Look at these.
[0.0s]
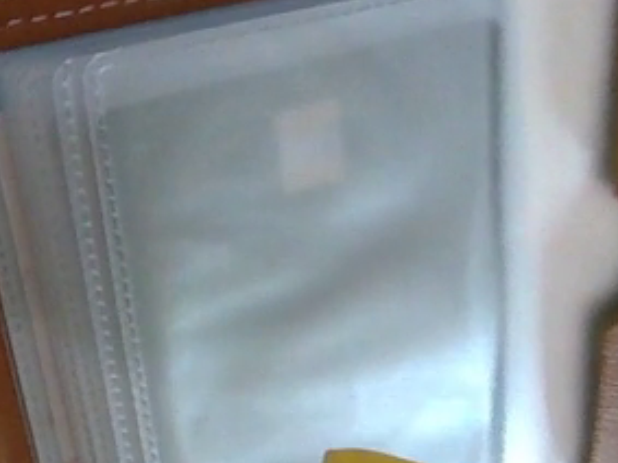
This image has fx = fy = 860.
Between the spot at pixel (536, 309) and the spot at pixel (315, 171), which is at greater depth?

the spot at pixel (536, 309)

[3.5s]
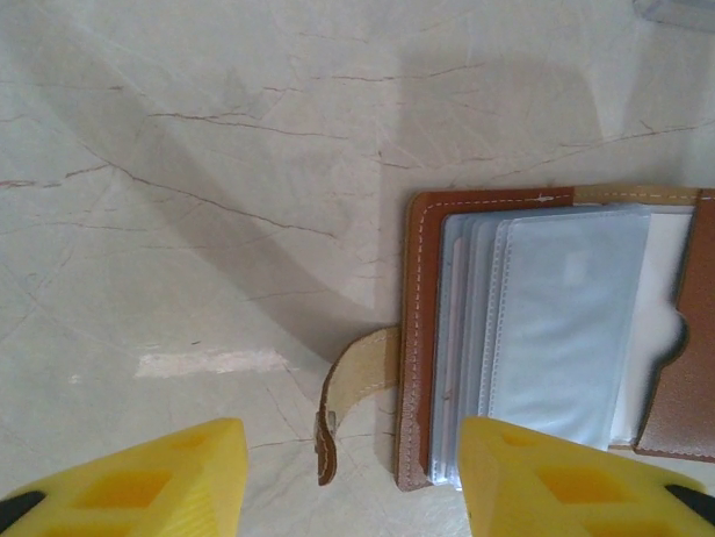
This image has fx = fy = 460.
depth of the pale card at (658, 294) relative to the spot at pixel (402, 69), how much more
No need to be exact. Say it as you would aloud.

thirty-eight millimetres

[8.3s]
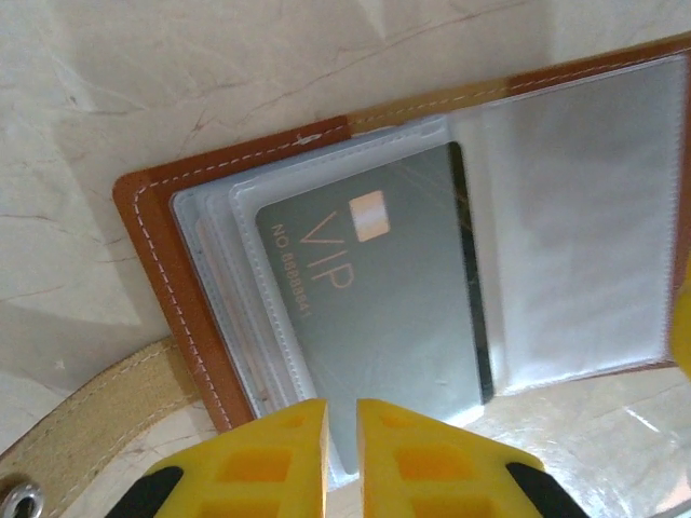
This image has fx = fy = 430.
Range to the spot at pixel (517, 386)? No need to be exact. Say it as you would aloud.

one hundred forty-four millimetres

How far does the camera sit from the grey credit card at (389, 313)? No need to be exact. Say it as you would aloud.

one hundred twelve millimetres

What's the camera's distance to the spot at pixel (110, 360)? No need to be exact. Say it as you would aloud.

one hundred seven millimetres

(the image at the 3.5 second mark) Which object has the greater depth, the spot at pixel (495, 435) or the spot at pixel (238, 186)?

the spot at pixel (238, 186)

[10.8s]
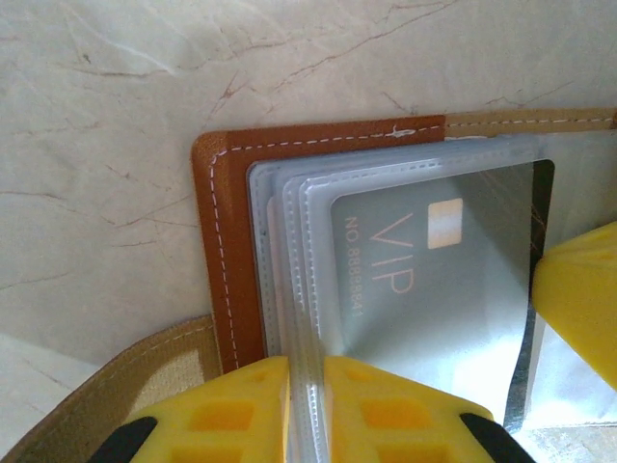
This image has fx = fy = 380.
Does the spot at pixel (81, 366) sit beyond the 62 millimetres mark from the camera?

yes

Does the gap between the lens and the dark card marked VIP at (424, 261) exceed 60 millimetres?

yes

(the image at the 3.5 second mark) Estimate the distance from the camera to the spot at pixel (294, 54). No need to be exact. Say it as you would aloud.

one hundred thirteen millimetres

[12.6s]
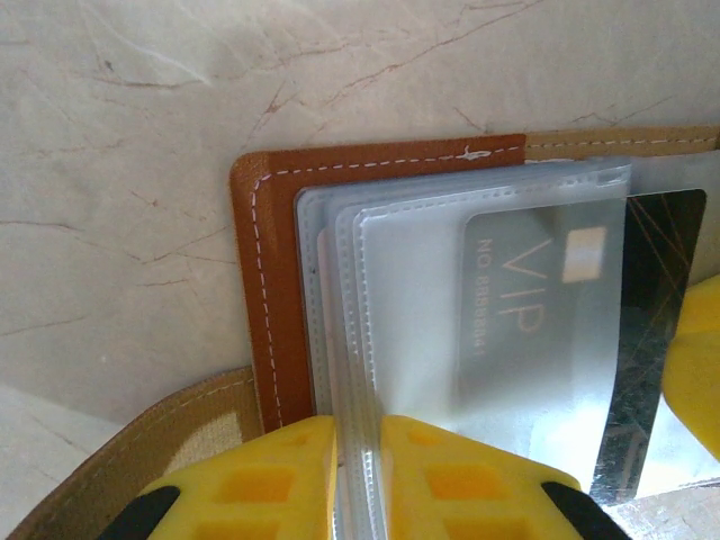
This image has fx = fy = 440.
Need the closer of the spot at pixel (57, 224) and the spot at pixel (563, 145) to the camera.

the spot at pixel (57, 224)

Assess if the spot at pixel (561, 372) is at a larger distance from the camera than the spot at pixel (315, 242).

yes

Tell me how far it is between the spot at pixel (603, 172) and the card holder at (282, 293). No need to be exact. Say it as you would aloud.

sixty-nine millimetres

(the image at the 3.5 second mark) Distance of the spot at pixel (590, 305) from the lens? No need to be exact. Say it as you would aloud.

one hundred forty-five millimetres

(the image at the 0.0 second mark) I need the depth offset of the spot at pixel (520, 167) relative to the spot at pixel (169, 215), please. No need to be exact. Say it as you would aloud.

twenty-six millimetres

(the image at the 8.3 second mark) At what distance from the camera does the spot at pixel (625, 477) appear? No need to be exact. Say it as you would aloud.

two hundred fifteen millimetres

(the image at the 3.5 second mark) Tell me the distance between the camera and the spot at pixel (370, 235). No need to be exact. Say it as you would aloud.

one hundred thirty-three millimetres

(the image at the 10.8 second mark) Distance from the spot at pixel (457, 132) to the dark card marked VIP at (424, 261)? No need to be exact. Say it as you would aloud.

thirty-two millimetres

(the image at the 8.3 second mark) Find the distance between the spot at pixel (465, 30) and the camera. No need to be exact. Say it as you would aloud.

one hundred twelve millimetres

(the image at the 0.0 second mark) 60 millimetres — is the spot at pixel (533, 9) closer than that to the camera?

no

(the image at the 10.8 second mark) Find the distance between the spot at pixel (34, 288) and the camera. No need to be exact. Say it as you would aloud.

seventy-seven millimetres

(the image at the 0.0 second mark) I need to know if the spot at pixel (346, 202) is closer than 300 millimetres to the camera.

yes

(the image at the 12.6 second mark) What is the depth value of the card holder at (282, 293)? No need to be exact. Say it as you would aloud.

eighty-two millimetres

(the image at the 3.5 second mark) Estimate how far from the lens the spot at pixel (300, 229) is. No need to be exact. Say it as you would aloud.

one hundred twenty-six millimetres

